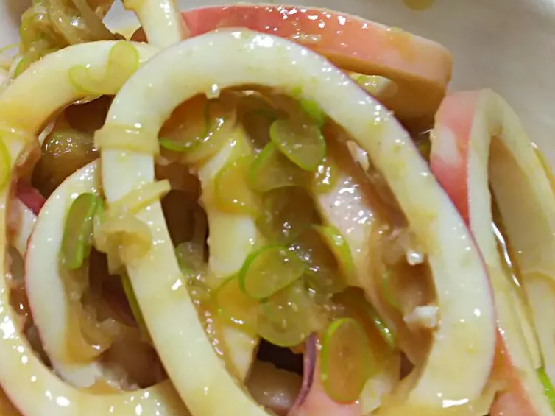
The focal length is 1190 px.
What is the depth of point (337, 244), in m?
0.182
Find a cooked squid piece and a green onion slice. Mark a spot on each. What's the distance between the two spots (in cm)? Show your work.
Cooked squid piece: pixel (189, 344), depth ≈ 17.5 cm
Green onion slice: pixel (345, 359), depth ≈ 18.3 cm
Offset across the image ≈ 2.4 cm
Depth offset = 18.3 - 17.5 = 0.8 cm
Distance = sqrt(offset across the image^2 + depth offset^2) = sqrt(2.4^2 + 0.8^2) = 2.5 cm
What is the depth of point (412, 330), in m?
0.181
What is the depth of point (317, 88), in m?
0.185
